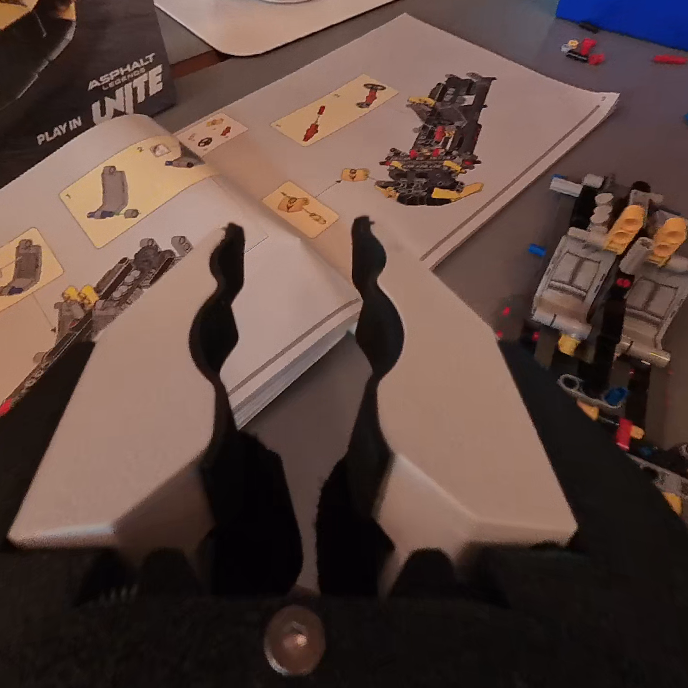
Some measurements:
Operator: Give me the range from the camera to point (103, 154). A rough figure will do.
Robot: approximately 0.27 metres
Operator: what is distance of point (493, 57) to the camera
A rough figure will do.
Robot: approximately 0.38 metres
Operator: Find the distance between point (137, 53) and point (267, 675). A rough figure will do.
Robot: approximately 0.34 metres
